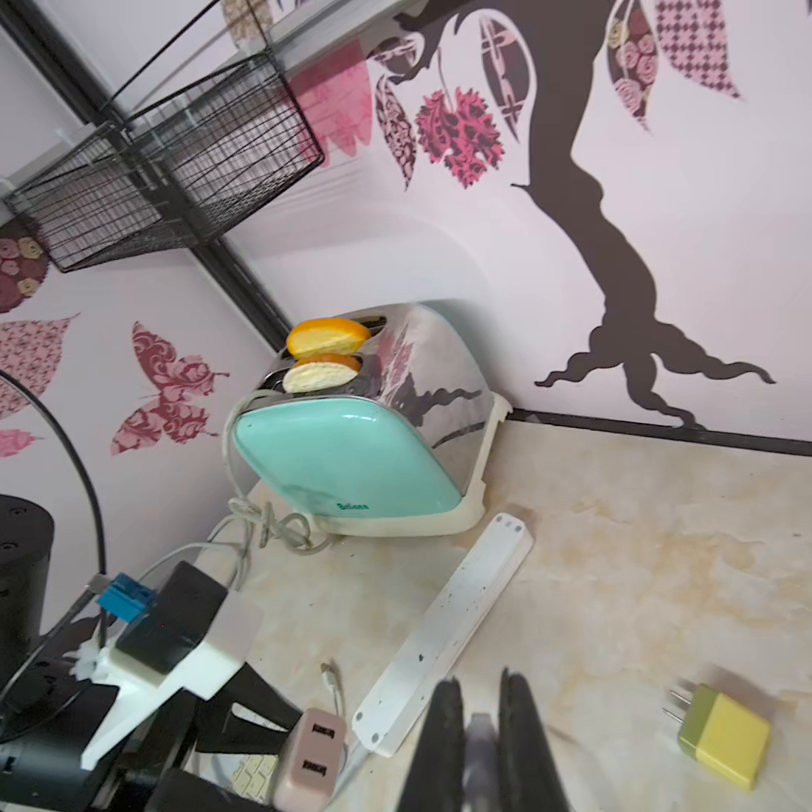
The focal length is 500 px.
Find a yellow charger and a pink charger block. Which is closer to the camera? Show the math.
Yellow charger: pixel (723, 733), depth ~ 32.1 cm
Pink charger block: pixel (309, 761), depth ~ 25.7 cm
Comparison: 25.7 < 32.1
Answer: pink charger block
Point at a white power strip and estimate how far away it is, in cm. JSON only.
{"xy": [393, 706], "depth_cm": 42.7}
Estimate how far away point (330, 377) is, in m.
0.479
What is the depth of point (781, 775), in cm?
31.6
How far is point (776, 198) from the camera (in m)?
0.347
